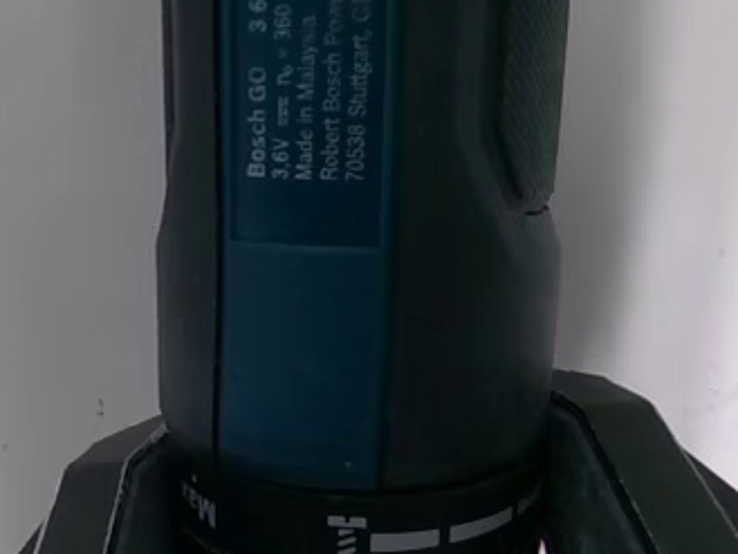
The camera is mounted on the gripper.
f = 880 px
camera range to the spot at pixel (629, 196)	104 millimeters.
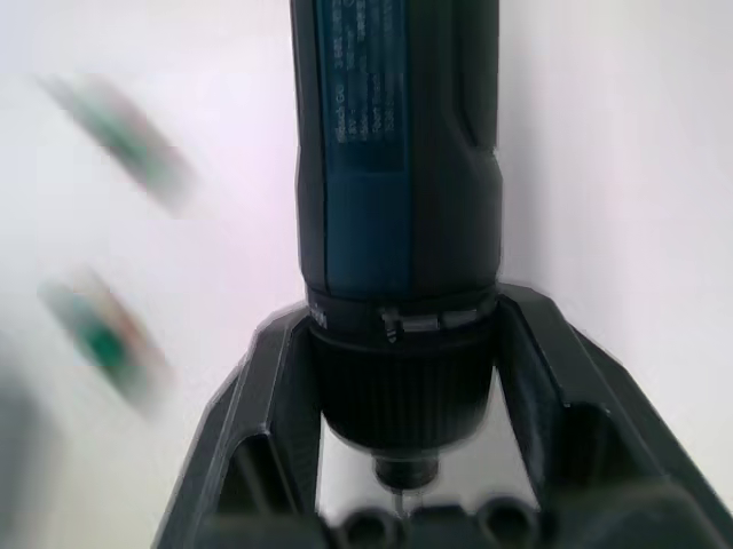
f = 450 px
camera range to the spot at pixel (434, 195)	69 millimeters.
